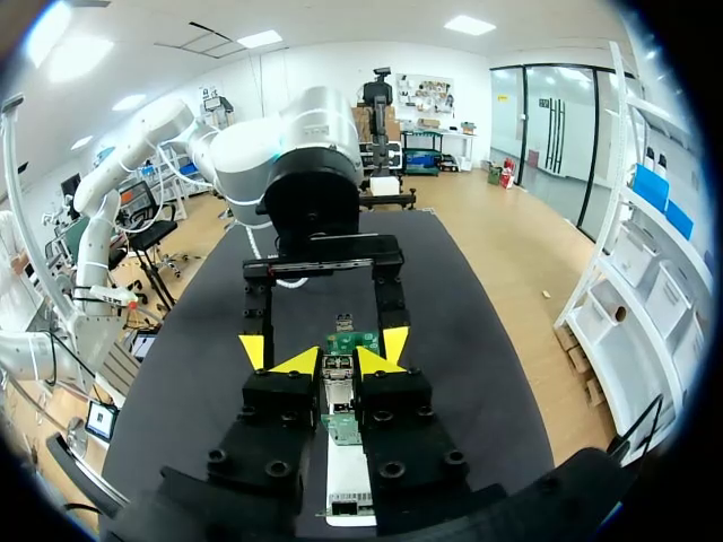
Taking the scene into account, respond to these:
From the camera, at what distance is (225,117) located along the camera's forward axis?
3011 millimetres

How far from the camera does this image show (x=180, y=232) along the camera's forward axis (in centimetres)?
267.5

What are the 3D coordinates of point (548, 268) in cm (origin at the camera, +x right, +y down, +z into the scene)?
(172.8, 4.6, 149.4)

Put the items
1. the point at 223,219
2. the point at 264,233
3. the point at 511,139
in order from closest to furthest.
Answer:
the point at 264,233 → the point at 223,219 → the point at 511,139

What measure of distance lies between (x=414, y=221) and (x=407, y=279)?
26.4cm

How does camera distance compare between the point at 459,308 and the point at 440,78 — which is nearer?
the point at 459,308

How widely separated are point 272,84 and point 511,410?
4.166 metres

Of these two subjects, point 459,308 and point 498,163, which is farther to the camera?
point 498,163

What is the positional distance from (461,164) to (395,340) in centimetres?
436.9

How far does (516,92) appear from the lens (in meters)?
2.420

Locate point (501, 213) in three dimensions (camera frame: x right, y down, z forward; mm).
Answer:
(1790, -566, 2301)

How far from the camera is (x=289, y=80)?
2795 millimetres

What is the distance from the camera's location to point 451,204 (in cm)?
251.9

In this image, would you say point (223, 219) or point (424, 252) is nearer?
point (424, 252)

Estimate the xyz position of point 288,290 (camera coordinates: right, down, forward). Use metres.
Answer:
(-0.116, 0.057, 0.471)

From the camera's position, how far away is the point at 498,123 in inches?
125.79

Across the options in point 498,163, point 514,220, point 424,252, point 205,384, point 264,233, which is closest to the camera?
point 205,384

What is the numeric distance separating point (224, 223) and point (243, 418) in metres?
3.058

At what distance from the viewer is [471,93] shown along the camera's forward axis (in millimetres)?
2943

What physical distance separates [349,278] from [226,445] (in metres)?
0.447

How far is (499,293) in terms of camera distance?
137.6cm

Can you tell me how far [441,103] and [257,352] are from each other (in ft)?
14.215

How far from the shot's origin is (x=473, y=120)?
10.693ft
